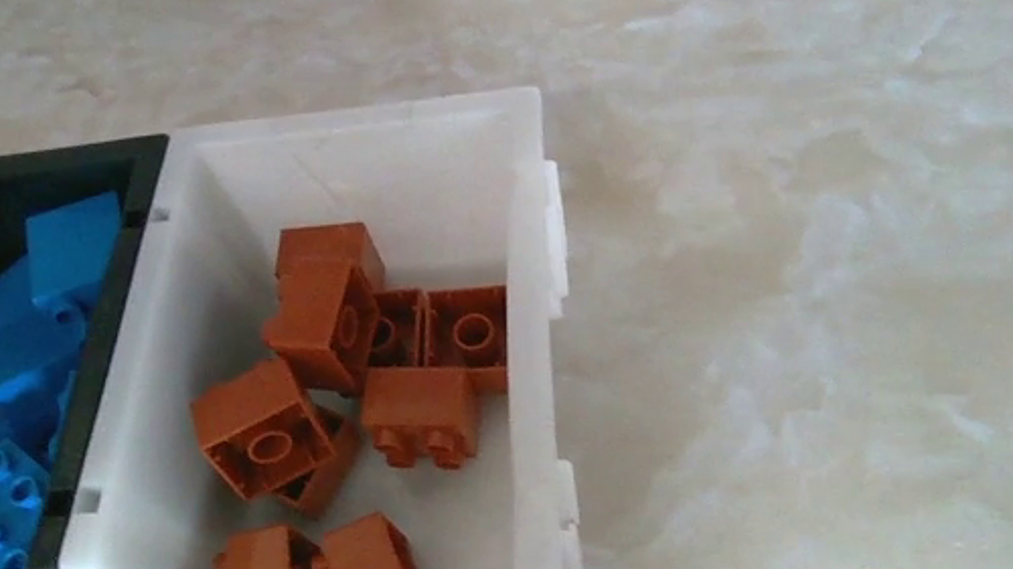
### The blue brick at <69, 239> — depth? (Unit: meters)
The depth is 0.258 m.

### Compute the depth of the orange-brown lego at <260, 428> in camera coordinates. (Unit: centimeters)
I'd say 23.1 cm.

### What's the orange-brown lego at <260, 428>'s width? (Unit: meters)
My estimate is 0.033 m.

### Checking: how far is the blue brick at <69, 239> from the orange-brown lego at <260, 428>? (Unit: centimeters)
Somewhere around 9.4 cm.

